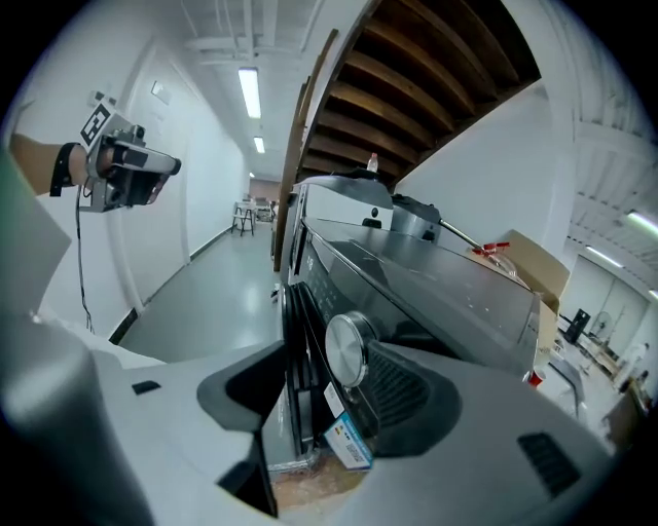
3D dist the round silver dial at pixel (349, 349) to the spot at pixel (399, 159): 1.92 meters
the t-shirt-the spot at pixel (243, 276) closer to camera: not in the image
